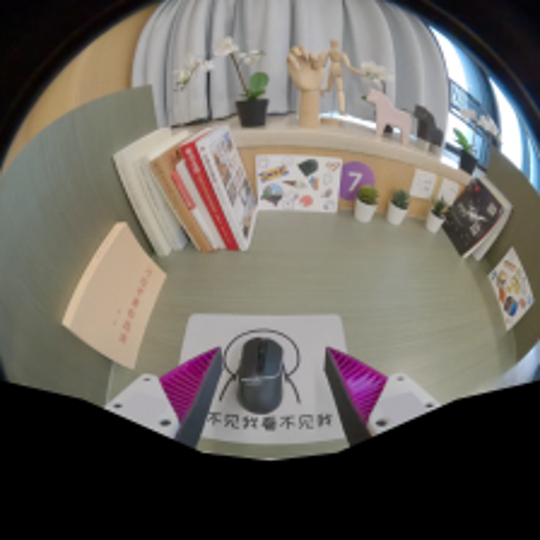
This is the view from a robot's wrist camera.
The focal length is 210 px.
(1) How far back from the lens is the point at 121,338? (Unit: centimetres) Digits only.
Solution: 26.2
(2) So how far away from us is the point at 191,102 in this picture? (Unit: centimetres) Digits only.
Solution: 47.6
(3) How far away does the point at 370,114 sit from the point where this was shot? (Unit: centimetres) Digits only.
Solution: 61.4
(4) What is the distance between the point at 263,372 and the point at 121,338, measured point to point? (Unit: centimetres) Digits only.
Solution: 23.3
(5) The point at 341,124 vs the point at 350,341: is the first one nearer the camera? Return a boolean.
Solution: false
(6) Report the depth value at the point at 263,372. (Unit: centimetres) Digits only.
Solution: 24.0
